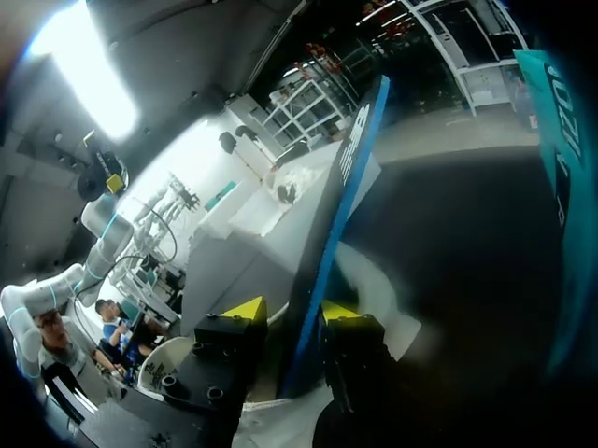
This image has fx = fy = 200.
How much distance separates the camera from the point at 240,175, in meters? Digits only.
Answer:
4.36
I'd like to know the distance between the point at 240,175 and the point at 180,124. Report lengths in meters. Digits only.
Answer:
2.02
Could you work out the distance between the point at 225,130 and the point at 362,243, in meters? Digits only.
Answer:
4.82
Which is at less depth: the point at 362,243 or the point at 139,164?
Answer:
point at 362,243
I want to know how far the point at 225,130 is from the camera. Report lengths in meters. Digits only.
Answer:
4.15
